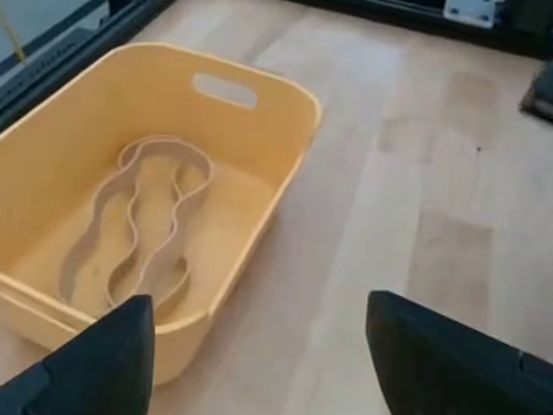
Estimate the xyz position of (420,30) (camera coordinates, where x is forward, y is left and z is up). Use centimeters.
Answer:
(57.6, -15.1, 18.9)

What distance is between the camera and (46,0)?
230.5 centimetres

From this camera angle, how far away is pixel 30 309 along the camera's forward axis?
0.21 metres

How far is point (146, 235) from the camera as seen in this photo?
1.025 feet

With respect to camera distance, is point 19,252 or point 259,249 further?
point 259,249

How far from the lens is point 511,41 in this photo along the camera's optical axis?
559mm

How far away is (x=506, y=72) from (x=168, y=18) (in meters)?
0.34

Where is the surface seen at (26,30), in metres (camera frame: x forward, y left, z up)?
(2.095, 1.075, 0.762)

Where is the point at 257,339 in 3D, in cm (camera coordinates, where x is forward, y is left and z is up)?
(28.1, 1.1, -7.2)

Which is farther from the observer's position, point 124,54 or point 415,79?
point 415,79

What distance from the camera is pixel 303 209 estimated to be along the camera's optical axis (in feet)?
1.18

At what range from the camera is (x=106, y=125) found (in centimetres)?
33.5

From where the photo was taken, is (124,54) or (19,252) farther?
(124,54)

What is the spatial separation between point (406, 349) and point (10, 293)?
17.7cm

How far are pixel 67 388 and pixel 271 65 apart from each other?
0.46 m

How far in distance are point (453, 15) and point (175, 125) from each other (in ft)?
1.16

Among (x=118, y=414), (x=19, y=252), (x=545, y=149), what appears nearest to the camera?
(x=118, y=414)

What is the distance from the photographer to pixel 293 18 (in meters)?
0.57

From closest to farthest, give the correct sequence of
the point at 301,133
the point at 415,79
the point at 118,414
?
the point at 118,414 → the point at 301,133 → the point at 415,79

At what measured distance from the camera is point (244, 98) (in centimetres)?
35.1

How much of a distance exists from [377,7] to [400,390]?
549 mm

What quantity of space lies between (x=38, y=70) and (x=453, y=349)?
0.42 meters

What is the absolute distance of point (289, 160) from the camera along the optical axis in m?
0.34
